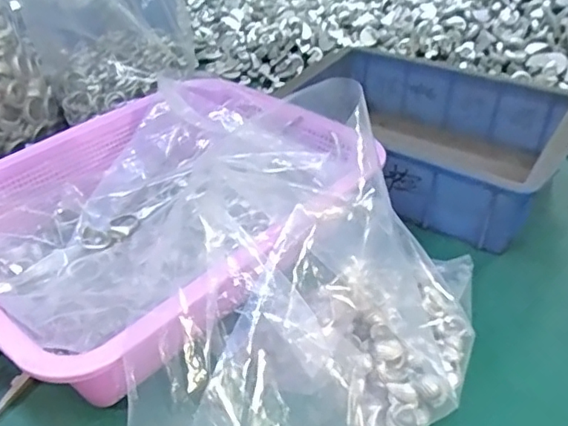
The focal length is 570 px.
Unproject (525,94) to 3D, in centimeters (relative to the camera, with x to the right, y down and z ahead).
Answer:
(22.4, -11.0, 55.0)

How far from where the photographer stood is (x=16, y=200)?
0.43 m

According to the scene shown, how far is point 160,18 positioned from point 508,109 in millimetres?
359

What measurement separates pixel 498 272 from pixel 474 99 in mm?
200

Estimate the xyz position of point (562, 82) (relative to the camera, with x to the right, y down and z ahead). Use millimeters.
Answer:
(288, -136, 616)

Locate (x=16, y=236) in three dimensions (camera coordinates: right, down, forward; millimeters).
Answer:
(-199, 17, 415)

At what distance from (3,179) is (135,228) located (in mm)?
107

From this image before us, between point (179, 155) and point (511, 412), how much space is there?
29.3 cm

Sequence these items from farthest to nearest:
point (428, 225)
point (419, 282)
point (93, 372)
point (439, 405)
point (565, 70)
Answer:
point (565, 70)
point (428, 225)
point (419, 282)
point (439, 405)
point (93, 372)

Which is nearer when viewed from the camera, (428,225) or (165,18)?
(428,225)

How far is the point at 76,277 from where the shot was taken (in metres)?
0.38

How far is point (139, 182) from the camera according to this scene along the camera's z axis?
1.493 feet

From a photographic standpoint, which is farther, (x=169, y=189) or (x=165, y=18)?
(x=165, y=18)

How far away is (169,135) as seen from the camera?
476 mm

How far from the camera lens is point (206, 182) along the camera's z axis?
0.44 meters

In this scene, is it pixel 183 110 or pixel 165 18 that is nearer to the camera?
pixel 183 110

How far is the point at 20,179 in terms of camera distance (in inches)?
16.97

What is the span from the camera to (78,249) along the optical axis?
0.42 metres

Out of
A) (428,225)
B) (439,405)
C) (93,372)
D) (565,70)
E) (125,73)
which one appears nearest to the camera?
(93,372)

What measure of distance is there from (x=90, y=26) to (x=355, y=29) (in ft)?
1.07

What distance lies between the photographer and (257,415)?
0.25 meters

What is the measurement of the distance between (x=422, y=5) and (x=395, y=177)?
336mm

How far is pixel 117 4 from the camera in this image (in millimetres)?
588
